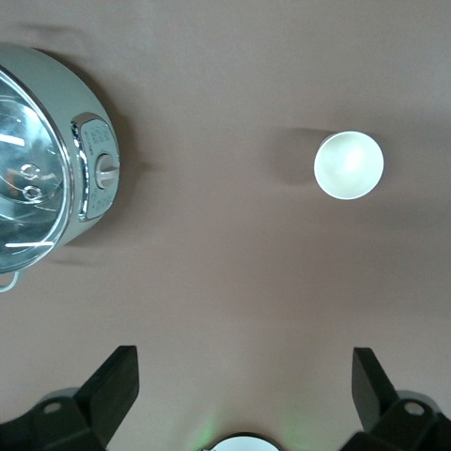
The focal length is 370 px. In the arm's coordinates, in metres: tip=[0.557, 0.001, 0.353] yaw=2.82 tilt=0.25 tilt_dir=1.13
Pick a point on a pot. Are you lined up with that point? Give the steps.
Pot: pixel (42, 149)
Spot straight below the gripper: (267, 187)
Gap right in the picture ~ -0.273 m
Gap up in the picture ~ 0.064 m
Picture right, in the arm's axes = (cos(yaw), sin(yaw)) = (cos(2.82), sin(2.82)) = (-0.949, 0.316)
Picture up, in the arm's axes = (-sin(yaw), cos(yaw)) = (-0.316, -0.949)
Move = gap right * picture right + gap up * picture up = -0.273 * (-0.949, 0.316) + 0.064 * (-0.316, -0.949) = (0.239, -0.147) m
Target = tip + move = (0.557, 0.001) + (0.239, -0.147) = (0.796, -0.146) m
Length of the move = sqrt(0.239**2 + (-0.147)**2) = 0.281 m
Lined up (within 0.02 m)? 0.281 >= 0.02, so no
